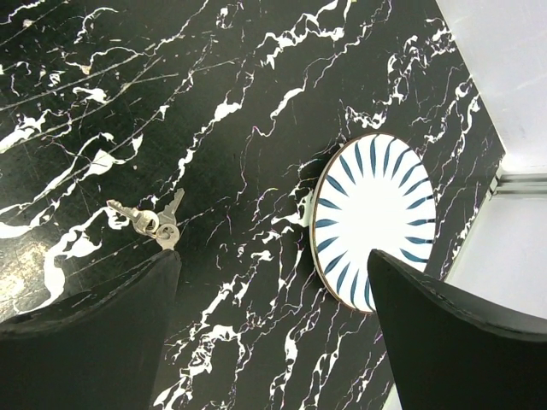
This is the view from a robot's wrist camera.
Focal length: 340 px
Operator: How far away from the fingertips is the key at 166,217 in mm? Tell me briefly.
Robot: Something like 147 millimetres.
